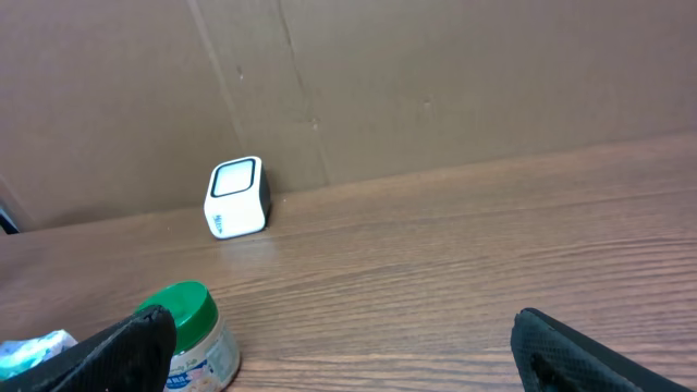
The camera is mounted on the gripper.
Query: Could you tell me how far to the left or right the green cap is from the fingers?
Result: left: 134 mm
Query: Estimate how much forward motion is left before the fingertips draw even with the green cap.
Result: 158 mm
